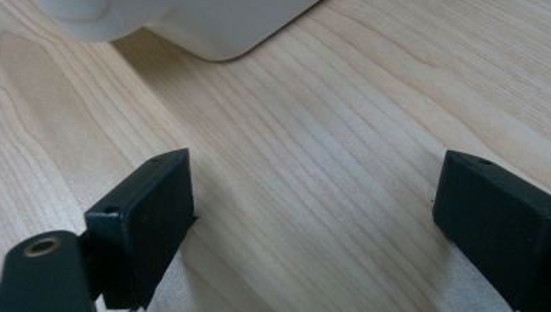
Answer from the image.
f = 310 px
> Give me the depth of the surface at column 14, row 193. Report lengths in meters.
0.108 metres
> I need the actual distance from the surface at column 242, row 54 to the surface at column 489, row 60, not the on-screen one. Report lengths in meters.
0.107 metres
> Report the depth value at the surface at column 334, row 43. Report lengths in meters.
0.136 metres
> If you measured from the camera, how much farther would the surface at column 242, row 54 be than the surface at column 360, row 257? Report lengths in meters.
0.040 metres
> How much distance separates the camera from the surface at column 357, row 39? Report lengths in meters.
0.137 metres
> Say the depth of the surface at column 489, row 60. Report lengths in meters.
0.129 metres
